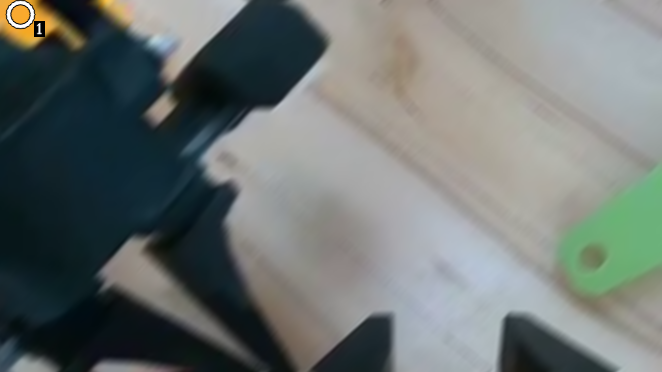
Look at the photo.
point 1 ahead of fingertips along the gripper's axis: 9.5 inches
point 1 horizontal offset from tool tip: 7.9 inches to the left
